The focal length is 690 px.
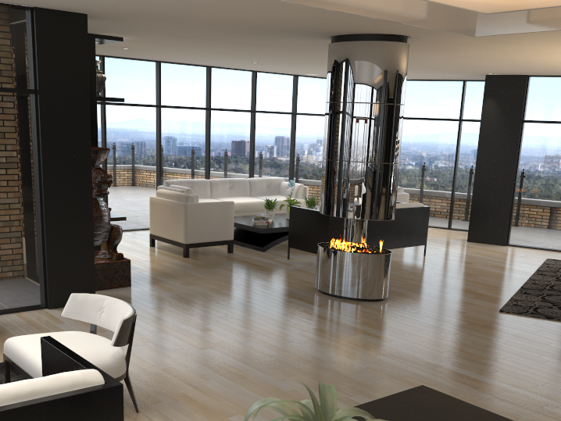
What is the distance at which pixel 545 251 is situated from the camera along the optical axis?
442 inches

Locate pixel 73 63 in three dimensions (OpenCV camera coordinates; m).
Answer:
(-1.90, -1.33, 6.58)

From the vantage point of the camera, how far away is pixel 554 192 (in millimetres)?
11302

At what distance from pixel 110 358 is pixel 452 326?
12.1 ft

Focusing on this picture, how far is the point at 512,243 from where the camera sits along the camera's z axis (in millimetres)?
11671

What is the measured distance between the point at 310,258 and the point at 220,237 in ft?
4.29

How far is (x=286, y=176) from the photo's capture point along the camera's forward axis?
13712mm

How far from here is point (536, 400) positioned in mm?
4807

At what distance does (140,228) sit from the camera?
11781 millimetres

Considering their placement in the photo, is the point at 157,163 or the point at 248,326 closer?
the point at 248,326

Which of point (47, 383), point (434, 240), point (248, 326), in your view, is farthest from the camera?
point (434, 240)

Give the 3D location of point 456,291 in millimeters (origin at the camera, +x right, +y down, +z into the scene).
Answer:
(2088, 959, 8119)

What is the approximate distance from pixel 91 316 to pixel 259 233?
5.62 metres

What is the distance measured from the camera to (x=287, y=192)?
1289 cm

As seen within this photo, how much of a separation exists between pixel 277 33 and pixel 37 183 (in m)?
2.87

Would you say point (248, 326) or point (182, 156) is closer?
point (248, 326)

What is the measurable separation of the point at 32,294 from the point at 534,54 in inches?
244

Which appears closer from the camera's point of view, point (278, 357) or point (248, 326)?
point (278, 357)

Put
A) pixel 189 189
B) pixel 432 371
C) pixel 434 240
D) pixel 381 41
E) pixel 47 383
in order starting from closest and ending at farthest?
pixel 47 383
pixel 432 371
pixel 381 41
pixel 189 189
pixel 434 240

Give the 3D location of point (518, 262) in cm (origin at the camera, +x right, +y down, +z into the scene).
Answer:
(353, 76, 1022)

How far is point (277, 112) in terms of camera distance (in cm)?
1332

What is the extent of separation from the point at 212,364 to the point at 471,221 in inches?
301

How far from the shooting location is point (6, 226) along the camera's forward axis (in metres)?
6.42
